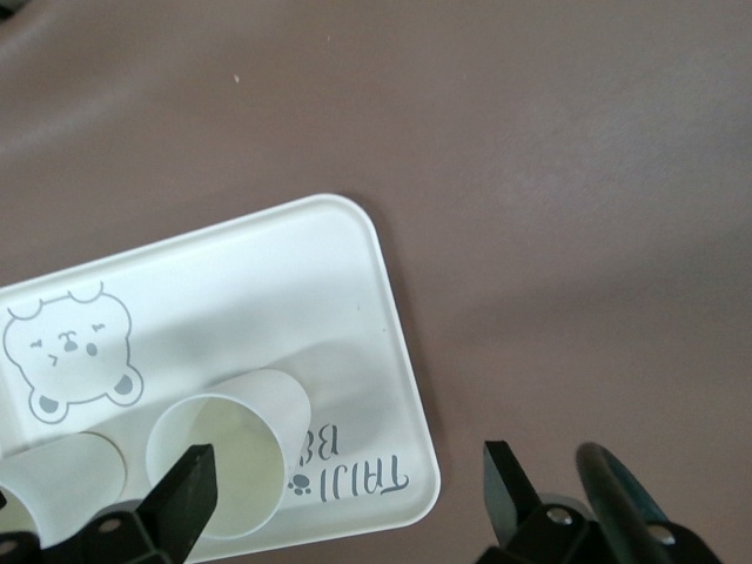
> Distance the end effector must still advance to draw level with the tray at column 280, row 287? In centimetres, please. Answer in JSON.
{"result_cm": 14.4}
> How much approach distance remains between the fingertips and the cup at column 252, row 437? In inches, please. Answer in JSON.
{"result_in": 5.4}
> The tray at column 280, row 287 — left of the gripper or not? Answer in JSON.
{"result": true}
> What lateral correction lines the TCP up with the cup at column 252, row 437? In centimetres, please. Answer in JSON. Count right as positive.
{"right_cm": -7.4}
